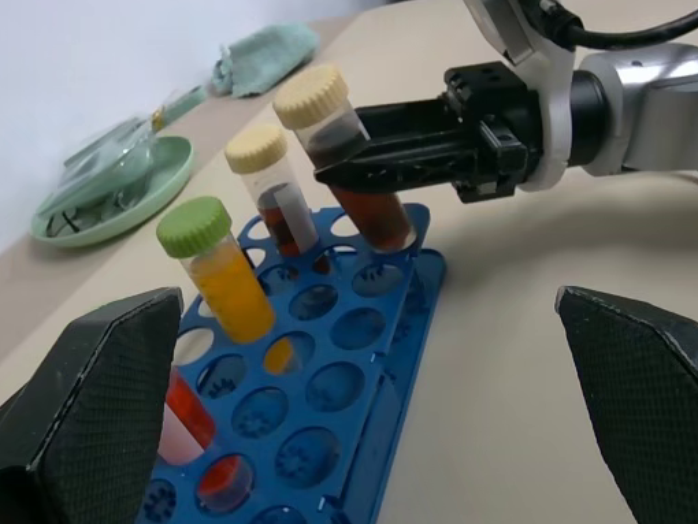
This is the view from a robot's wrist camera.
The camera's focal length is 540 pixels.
Depth to the surface at 357,443, please. Roughly is fine.
=> about 22 cm
Given the surface at 404,441 and the surface at 338,260, return the one closer to the camera.
=> the surface at 404,441
Guess how far the surface at 404,266 is from the lens. Roughly is fine.
=> about 28 cm
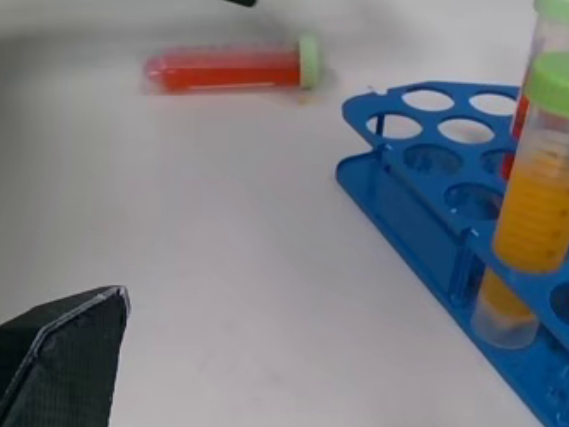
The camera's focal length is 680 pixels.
Depth to the surface at 523,374, please. Roughly is fine.
=> about 26 cm
Given the surface at 530,137 and the surface at 340,289, return the one closer to the camera.
=> the surface at 530,137
Guess how far the surface at 492,405 is from the lens. Roughly is fine.
=> about 26 cm
